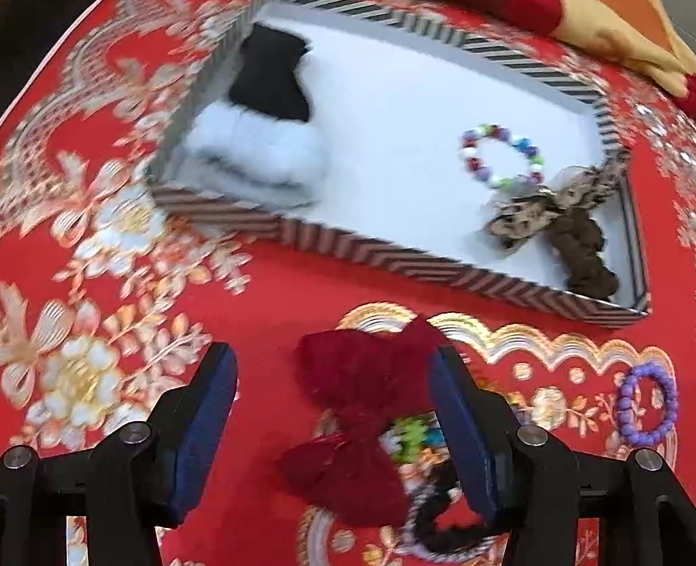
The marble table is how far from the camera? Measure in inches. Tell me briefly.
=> I can't tell, because I don't see any marble table.
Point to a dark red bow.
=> (357, 422)
